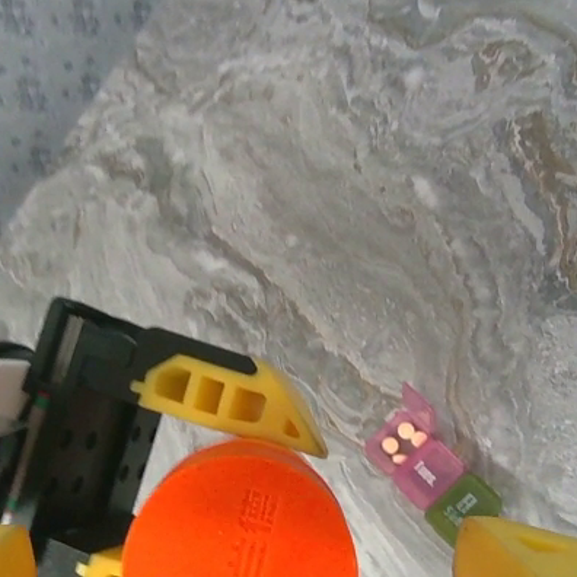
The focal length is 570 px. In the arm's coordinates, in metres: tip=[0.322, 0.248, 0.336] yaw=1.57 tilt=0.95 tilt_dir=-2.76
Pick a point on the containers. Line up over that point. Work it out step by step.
Containers: at (418, 456)
Where the gripper would land: (307, 553)
Offset right in the image ≈ -0.023 m (as if seen from straight overhead; perspective puts the point's pixel right of the landing spot)
Offset up in the image ≈ 0.067 m
Image right, in the arm's axes = (cos(yaw), sin(yaw)) = (cos(1.57), sin(1.57)) = (0.001, 1.000)
Image up, in the arm's axes = (-sin(yaw), cos(yaw)) = (-1.000, 0.001)
Move = offset right × image right + offset up × image up = -0.023 × (0.001, 1.000) + 0.067 × (-1.000, 0.001) = (-0.067, -0.023) m
Target = tip + move = (0.322, 0.248) + (-0.067, -0.023) = (0.255, 0.225) m
Distance to move = √((-0.067)² + (-0.023)²) = 0.071 m
Already lined up (within 0.02 m)? 0.071 ≥ 0.02, so no
